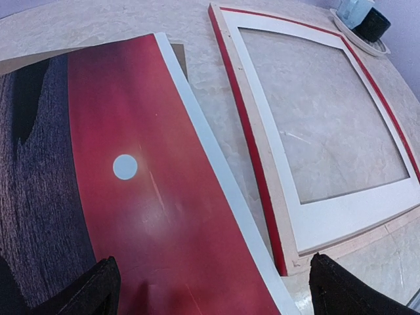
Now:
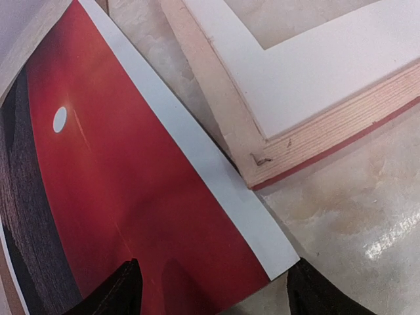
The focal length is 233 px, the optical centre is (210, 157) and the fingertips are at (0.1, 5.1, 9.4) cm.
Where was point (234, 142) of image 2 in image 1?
[286, 253]
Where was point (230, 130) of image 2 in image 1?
[285, 246]
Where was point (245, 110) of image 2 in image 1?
[293, 239]
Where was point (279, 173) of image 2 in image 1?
[300, 271]
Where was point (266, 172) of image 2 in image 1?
[296, 270]
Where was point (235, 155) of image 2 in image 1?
[286, 260]
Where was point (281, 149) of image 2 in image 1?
[304, 261]
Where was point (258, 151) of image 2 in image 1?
[295, 260]
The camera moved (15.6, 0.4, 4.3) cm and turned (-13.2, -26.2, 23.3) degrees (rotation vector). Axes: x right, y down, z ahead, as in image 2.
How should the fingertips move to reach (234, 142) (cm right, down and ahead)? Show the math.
In image 1: (286, 253)
Lens distortion: too large to triangulate
Estimated depth ≈ 10.2 cm
Right of the camera = (x - centre x) * depth / focal length = (234 - 210) * 10.2 / 233 = 1.1 cm
Down from the camera = (y - centre y) * depth / focal length = (142 - 157) * 10.2 / 233 = -0.7 cm
From the fingertips = (right, down, depth) - fingertips = (1.1, -0.7, 10.2) - (0.1, 5.1, 9.4) = (1.0, -5.8, 0.8) cm
If I closed now, would that point be between the fingertips? no
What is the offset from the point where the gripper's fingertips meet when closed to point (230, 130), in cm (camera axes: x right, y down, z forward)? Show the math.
In image 1: (285, 246)
Lens distortion: too large to triangulate
Estimated depth ≈ 10.4 cm
Right of the camera = (x - centre x) * depth / focal length = (230 - 210) * 10.4 / 233 = 0.9 cm
Down from the camera = (y - centre y) * depth / focal length = (130 - 157) * 10.4 / 233 = -1.2 cm
From the fingertips = (right, down, depth) - fingertips = (0.9, -1.2, 10.4) - (0.1, 5.1, 9.4) = (0.8, -6.3, 1.0) cm
If I closed now, would that point be between the fingertips? no
